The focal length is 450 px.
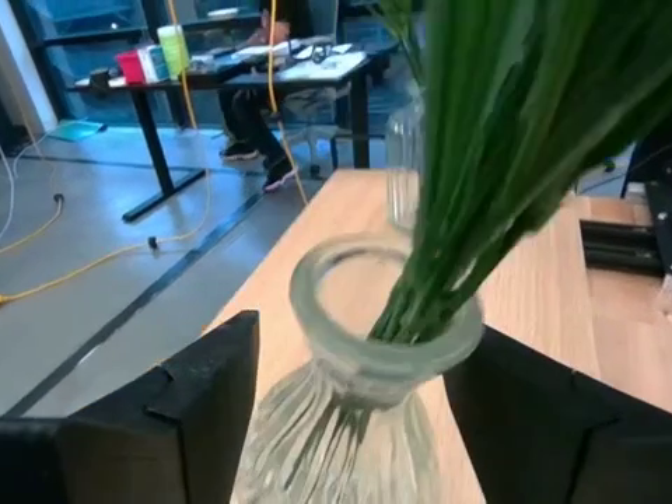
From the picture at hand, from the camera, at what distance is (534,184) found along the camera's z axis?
2.81 inches

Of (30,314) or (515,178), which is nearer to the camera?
(515,178)

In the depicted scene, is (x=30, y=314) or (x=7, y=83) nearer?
(x=30, y=314)

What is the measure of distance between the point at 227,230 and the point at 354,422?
7.988ft

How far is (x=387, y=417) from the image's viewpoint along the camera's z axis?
0.376 feet

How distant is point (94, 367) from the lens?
5.416 ft

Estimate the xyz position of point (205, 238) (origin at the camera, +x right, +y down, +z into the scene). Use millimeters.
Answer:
(-713, -72, 2410)

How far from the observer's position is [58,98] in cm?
391.7

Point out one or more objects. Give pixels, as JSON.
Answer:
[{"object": "glass vase", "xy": [368, 367]}]

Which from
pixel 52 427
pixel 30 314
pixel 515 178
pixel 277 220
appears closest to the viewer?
pixel 52 427

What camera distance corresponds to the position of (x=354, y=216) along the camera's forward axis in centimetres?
34.0

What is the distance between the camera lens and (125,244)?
2.42 metres

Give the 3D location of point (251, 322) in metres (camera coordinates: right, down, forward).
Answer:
(-0.019, 0.016, 0.100)

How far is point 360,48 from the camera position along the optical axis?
201.6 cm

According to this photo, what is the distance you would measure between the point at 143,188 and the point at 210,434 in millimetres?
3309

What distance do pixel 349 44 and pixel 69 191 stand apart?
2.30 metres

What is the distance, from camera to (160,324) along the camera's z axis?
1842mm

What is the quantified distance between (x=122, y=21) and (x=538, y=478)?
4265 millimetres
